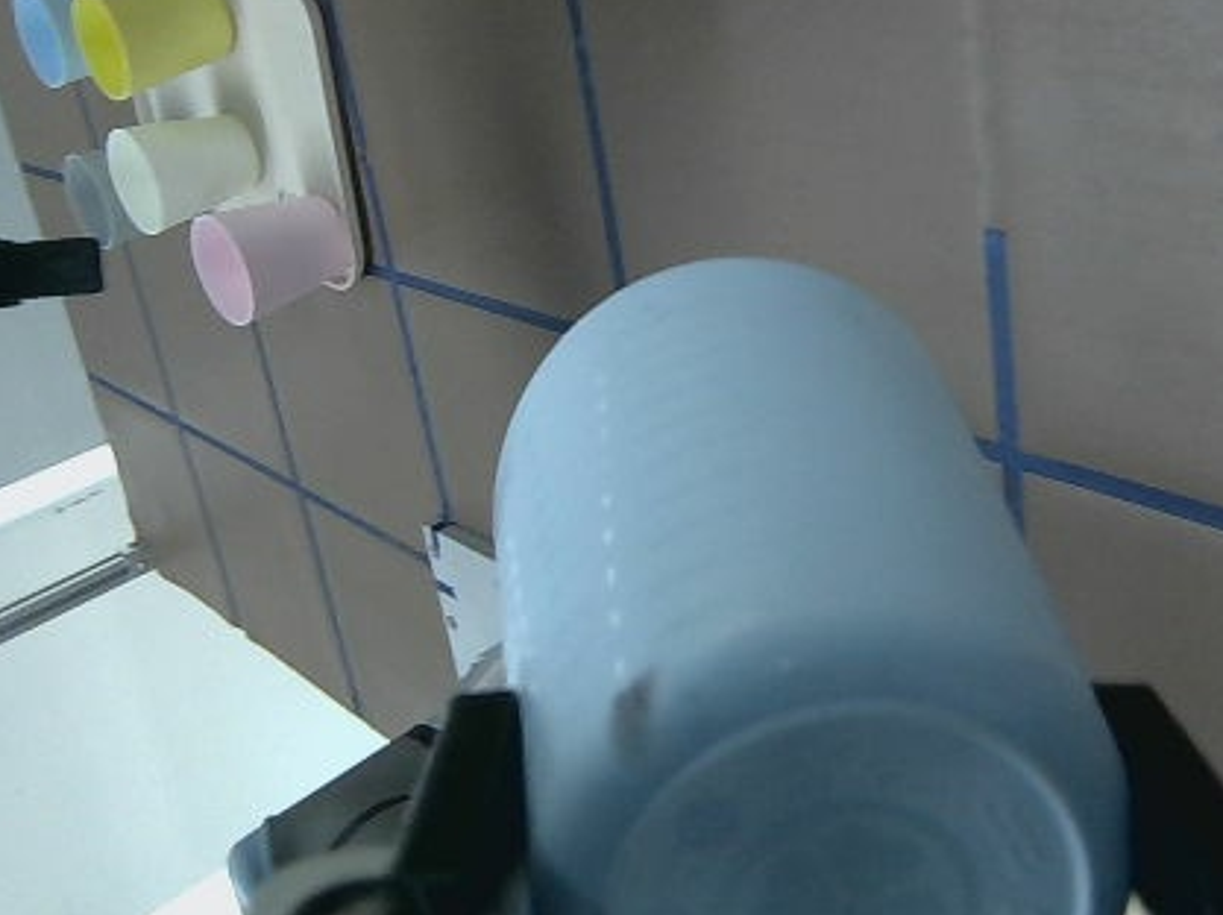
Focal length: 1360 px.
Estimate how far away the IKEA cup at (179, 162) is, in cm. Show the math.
Actual size: about 10.1 cm
Opposite edges: (115, 191), (246, 132)
Apparent size = sqrt((246 - 115)^2 + (191 - 132)^2) = 144 px
Depth = focal length * actual size / apparent size = 1360 * 10.1 / 144 = 95.4 cm
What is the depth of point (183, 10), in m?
0.93
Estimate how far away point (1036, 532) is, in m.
0.58
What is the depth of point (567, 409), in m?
0.17
